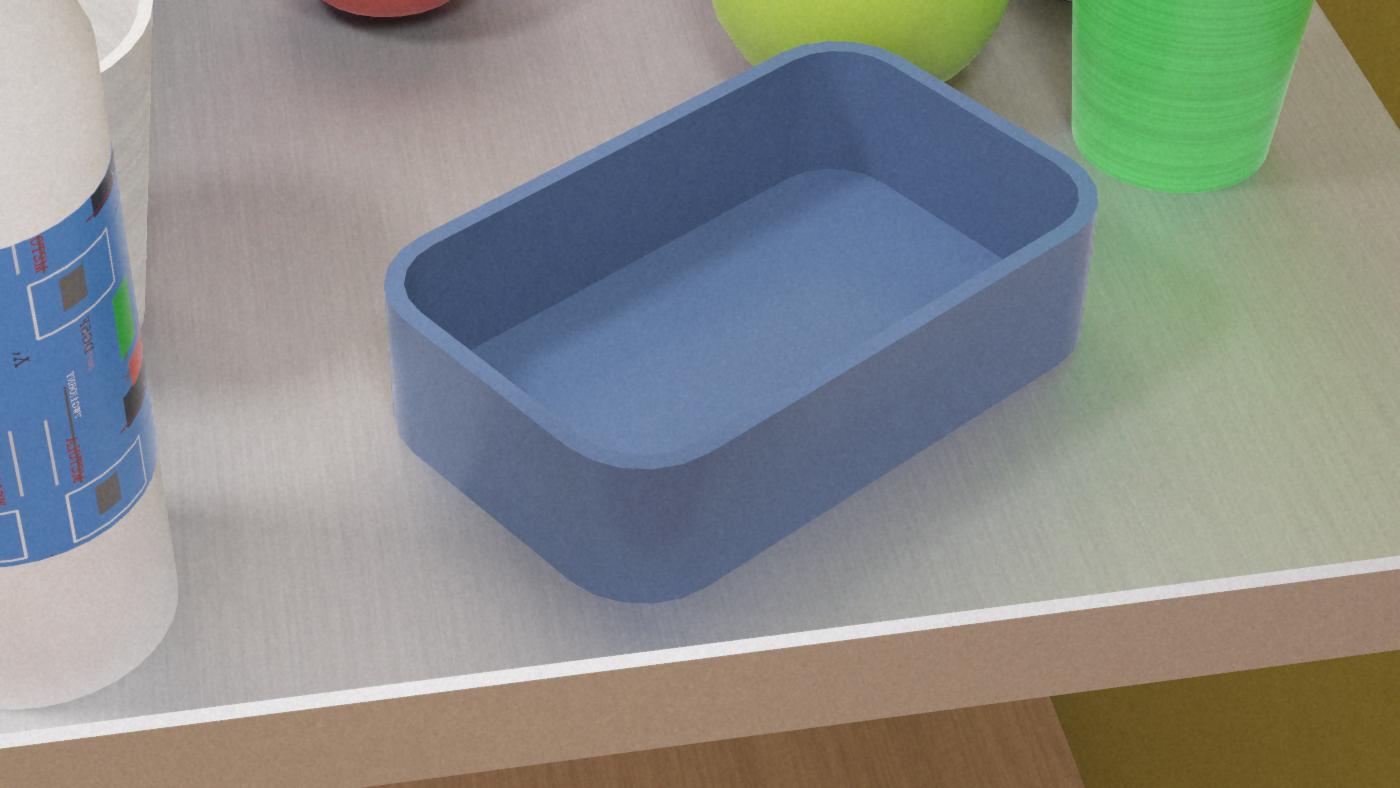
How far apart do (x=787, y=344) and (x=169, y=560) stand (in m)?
0.156

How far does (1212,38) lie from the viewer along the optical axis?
0.668 m

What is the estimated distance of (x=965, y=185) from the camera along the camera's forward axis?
26.61 inches

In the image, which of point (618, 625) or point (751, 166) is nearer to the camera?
point (618, 625)

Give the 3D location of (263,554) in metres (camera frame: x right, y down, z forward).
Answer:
(-0.094, 0.034, 0.601)

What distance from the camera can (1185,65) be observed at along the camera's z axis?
67.4 centimetres

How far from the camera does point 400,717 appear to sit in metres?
0.577

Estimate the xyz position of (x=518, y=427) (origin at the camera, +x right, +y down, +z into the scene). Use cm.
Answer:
(-3.8, 0.7, 58.3)

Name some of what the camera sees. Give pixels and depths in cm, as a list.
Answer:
- tray (734, 310): 66.1 cm

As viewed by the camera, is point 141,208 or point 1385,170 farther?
point 1385,170

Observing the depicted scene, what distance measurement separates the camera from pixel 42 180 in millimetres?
492

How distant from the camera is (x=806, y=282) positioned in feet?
2.197

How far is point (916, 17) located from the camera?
0.686 metres

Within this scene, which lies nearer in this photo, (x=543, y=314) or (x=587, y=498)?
(x=587, y=498)

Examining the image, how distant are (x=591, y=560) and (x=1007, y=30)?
0.794 ft

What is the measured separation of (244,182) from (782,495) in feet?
0.603

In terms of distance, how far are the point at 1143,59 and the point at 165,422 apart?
248mm

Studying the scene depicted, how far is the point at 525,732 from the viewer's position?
23.10 inches
